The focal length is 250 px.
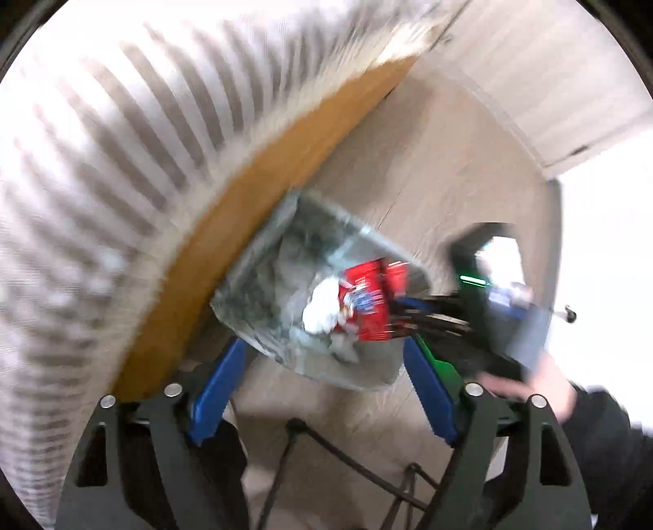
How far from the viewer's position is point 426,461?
1.895 ft

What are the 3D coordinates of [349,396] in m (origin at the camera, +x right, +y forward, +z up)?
(0.062, 0.559, -0.297)

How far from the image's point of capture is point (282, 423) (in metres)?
0.538

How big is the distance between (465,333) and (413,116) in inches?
31.92

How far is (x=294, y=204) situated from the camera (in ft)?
1.274

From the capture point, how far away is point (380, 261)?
0.369 metres

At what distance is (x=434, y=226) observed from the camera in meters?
0.658

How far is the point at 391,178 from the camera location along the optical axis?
0.649m

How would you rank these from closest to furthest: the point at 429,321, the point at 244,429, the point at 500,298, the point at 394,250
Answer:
the point at 500,298
the point at 429,321
the point at 394,250
the point at 244,429

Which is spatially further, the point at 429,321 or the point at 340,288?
the point at 340,288

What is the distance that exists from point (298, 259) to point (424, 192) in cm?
42.9

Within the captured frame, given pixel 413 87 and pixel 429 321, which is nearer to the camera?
pixel 429 321

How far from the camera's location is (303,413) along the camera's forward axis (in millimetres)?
547

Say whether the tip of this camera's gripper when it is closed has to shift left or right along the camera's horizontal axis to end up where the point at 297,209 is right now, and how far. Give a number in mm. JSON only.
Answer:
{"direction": "left", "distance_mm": 45}

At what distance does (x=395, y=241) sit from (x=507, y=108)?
3.140 feet

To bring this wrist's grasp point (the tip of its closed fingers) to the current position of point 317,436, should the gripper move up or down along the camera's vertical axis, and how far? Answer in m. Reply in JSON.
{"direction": "down", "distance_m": 0.362}

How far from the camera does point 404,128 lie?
69.1 cm

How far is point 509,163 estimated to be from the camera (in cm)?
80.4

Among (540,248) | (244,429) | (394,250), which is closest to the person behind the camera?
(394,250)

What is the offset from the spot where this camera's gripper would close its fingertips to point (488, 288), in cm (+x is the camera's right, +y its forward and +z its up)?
(13.5, 4.5, 2.4)

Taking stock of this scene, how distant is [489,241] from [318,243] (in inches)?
13.99

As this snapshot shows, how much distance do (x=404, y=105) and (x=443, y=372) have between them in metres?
0.922

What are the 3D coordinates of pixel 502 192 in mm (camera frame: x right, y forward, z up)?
(690, 756, 317)

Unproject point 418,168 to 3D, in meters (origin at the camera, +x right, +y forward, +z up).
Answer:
(0.284, 0.676, 0.320)

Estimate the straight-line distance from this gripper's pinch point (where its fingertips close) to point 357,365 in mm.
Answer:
386

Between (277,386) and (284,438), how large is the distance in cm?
15.2

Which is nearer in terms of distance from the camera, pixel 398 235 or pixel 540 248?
pixel 398 235
